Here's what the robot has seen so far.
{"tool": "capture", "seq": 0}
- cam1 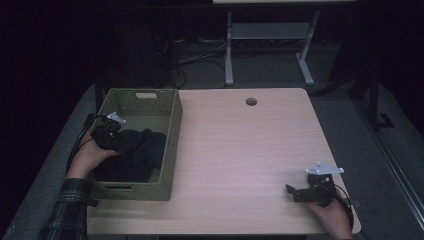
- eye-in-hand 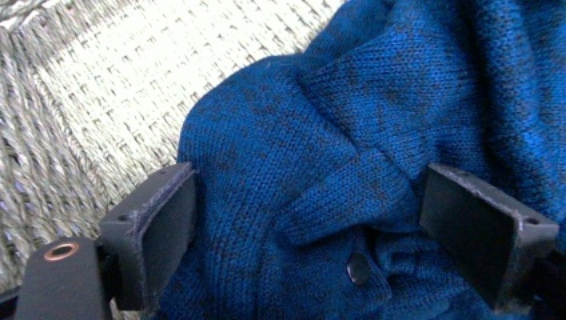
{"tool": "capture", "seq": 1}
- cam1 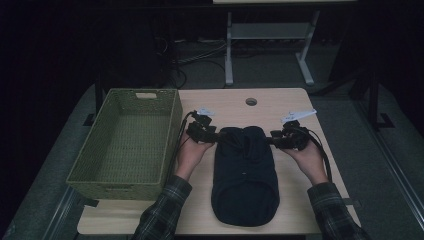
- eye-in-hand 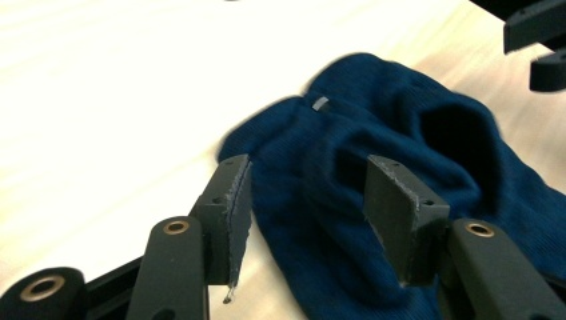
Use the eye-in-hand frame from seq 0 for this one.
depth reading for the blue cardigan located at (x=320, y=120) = 89mm
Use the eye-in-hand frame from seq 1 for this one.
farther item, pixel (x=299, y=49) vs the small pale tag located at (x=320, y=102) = pixel (x=299, y=49)
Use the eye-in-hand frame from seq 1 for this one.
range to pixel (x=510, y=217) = 174mm
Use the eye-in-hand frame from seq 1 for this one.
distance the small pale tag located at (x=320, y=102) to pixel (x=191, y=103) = 94mm
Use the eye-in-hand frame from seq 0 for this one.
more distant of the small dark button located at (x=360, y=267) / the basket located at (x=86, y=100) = the basket
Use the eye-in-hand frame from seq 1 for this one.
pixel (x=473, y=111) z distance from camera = 181mm
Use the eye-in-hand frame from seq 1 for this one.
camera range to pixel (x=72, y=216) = 160mm
